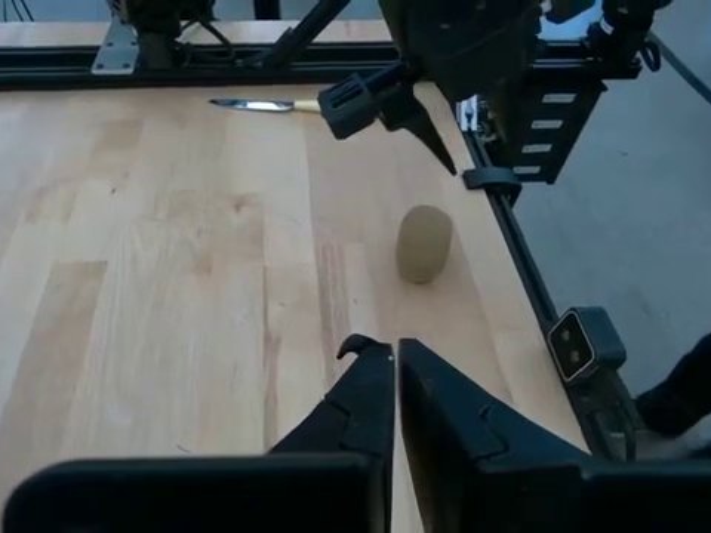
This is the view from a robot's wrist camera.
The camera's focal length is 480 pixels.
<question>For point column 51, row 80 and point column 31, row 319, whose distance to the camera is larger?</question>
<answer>Point column 51, row 80</answer>
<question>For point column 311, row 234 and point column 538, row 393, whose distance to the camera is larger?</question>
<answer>Point column 311, row 234</answer>
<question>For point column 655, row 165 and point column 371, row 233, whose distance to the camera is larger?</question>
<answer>Point column 655, row 165</answer>
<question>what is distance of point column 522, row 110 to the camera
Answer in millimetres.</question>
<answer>Roughly 693 millimeters</answer>
